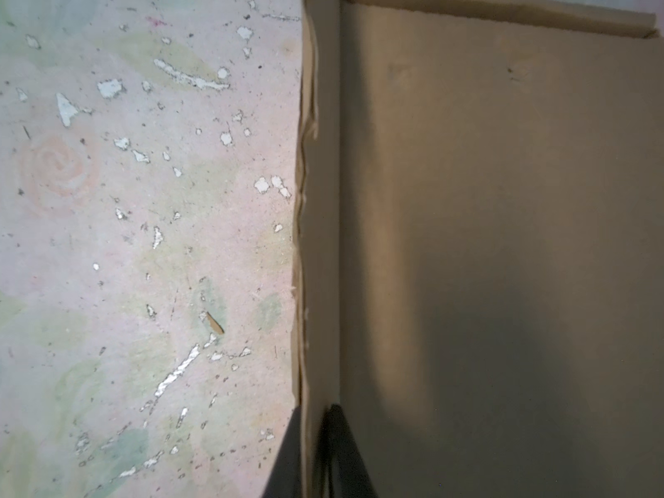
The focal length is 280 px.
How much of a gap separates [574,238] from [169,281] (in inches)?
8.05

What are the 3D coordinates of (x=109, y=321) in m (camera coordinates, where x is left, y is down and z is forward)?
(0.118, 0.036, 0.140)

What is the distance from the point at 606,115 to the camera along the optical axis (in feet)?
0.497

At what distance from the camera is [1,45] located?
0.136m

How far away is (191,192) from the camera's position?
0.151 metres

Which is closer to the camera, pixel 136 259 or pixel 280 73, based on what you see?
pixel 136 259

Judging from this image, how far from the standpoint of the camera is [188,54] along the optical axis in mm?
155

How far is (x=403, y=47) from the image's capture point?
0.138m

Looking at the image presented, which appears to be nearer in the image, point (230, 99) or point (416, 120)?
point (416, 120)

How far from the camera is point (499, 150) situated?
14.0 cm

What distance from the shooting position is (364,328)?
12.4cm

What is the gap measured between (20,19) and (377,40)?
0.594 ft

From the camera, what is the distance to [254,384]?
6.04 inches

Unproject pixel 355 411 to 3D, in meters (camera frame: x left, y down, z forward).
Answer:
(-0.010, 0.065, 0.119)

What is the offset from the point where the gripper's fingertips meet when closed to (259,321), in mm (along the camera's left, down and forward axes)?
(34, -15, 64)

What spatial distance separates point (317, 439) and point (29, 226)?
17.2 centimetres

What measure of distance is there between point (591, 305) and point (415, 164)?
4.15 inches

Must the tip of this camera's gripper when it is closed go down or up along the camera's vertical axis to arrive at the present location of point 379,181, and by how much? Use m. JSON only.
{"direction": "up", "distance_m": 0.082}

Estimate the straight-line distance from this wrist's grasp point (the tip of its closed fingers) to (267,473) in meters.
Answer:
0.094

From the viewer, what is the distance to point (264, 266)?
158 mm

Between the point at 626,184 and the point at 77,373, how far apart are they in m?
0.292

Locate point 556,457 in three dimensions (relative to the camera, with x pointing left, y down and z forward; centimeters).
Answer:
(-10.5, 9.2, 13.5)

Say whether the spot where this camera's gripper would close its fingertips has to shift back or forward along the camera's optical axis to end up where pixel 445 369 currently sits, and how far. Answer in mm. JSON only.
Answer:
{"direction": "forward", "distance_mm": 37}

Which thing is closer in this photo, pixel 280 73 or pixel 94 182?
pixel 94 182

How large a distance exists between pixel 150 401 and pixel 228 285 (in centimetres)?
7.1
